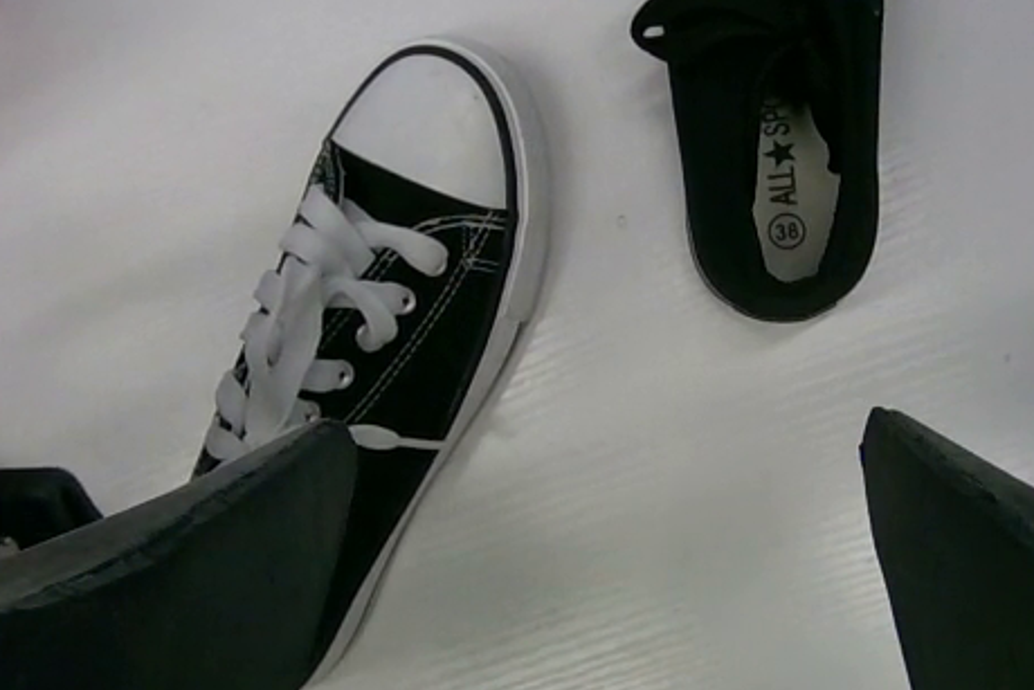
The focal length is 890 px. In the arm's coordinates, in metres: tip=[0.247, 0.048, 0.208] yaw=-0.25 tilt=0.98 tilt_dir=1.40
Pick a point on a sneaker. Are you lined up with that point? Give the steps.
Sneaker: pixel (398, 306)
Going straight down, the gripper lands at: (683, 427)
Offset right in the picture ≈ -0.089 m
Offset up in the picture ≈ 0.041 m
Picture right, in the arm's axes = (cos(yaw), sin(yaw)) = (cos(-0.25), sin(-0.25)) = (0.969, -0.247)
Picture up, in the arm's axes = (-sin(yaw), cos(yaw)) = (0.247, 0.969)
Move = offset right × picture right + offset up × picture up = -0.089 × (0.969, -0.247) + 0.041 × (0.247, 0.969) = (-0.076, 0.062) m
Target = tip + move = (0.247, 0.048) + (-0.076, 0.062) = (0.171, 0.110) m
Length of the move = √((-0.076)² + 0.062²) = 0.098 m
Lined up (within 0.02 m)? 0.098 ≥ 0.02, so no
